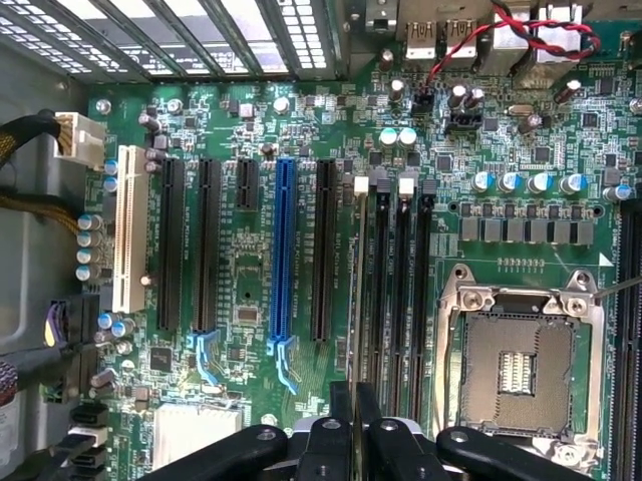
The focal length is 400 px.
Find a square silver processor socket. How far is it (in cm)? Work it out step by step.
Location: (521, 372)
Edge pixels: (514, 432), (520, 313)
Size in pixels = √((520 − 514)² + (432 − 313)²) = 119 px
Actual size ≈ 5.8 cm
Distance from the camera = focal length × actual size / size in pixels = 400 × 5.8 / 119 = 19.5 cm
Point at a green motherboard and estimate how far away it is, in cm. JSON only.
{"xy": [252, 270], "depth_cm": 20.8}
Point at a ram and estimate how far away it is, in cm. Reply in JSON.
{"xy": [353, 302], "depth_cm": 20.0}
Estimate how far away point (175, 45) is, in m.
0.18
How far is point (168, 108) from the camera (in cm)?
21.2
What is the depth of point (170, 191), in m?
0.20
